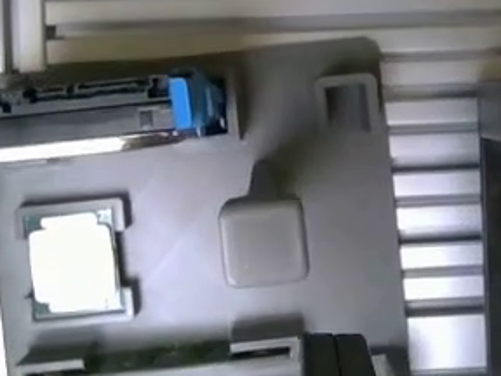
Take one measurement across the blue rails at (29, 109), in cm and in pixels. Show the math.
Physical size ≈ 2.0 cm
Edges: (27, 84), (32, 147)
Size in pixels = √((32 − 27)² + (147 − 84)²) = 63 px
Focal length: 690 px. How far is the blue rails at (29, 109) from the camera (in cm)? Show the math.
Depth = focal length × physical size / size in pixels = 690 × 2.0 / 63 = 21.9 cm
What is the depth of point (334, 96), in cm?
35.4
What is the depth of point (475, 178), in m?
0.377
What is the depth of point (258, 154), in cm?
37.0
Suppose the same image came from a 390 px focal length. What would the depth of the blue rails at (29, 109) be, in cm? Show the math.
Depth = focal length × physical size / size in pixels = 390 × 2.0 / 63 = 12.4 cm
